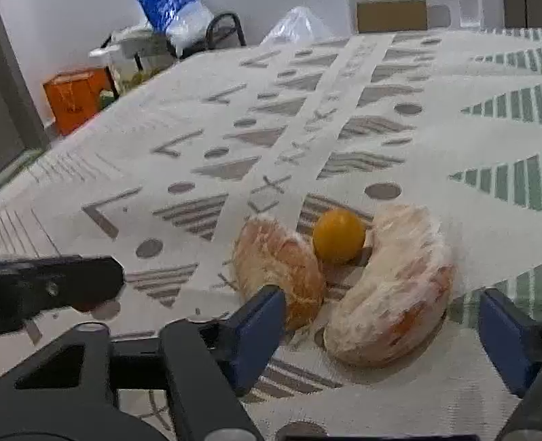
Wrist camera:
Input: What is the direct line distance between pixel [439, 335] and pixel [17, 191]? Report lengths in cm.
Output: 36.9 centimeters
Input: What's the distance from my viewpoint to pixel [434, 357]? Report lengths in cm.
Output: 17.6 centimeters
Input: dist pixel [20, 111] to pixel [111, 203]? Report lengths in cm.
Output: 261.2 centimeters
